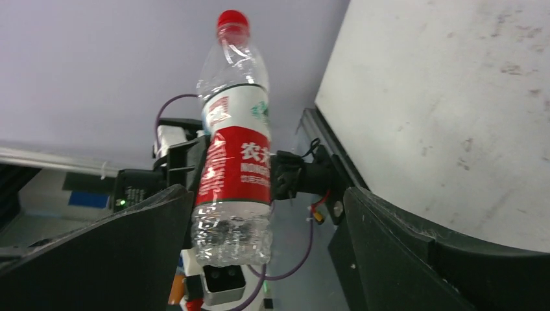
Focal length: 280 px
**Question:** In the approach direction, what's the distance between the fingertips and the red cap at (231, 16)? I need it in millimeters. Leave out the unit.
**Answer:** 188

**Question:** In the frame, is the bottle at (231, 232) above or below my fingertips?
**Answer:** Below.

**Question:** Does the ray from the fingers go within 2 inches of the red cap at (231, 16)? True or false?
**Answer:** True.

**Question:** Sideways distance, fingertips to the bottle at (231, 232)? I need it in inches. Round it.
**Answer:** left 1

